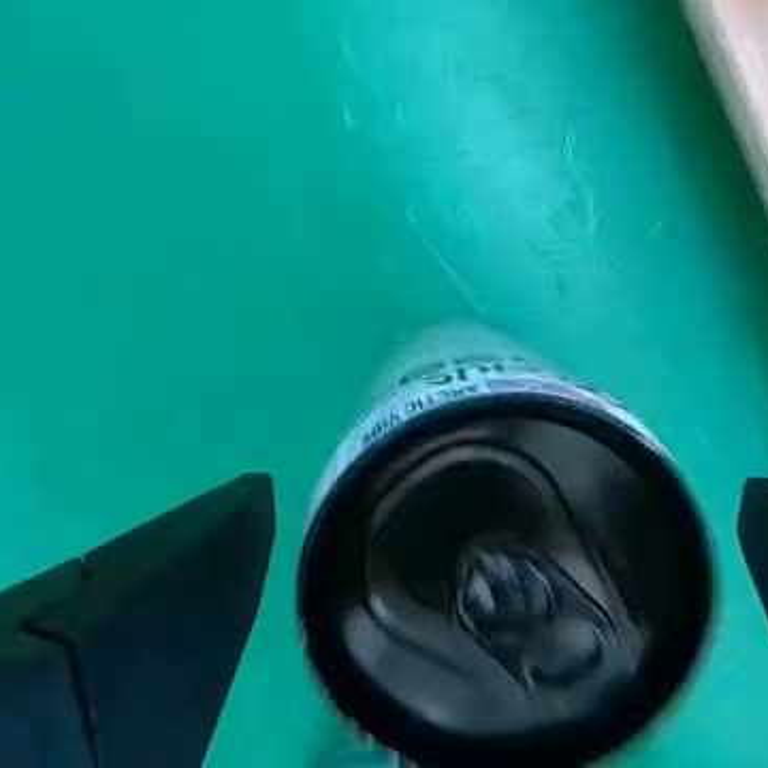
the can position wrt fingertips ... 2 mm to the left, 1 mm down and 19 mm back
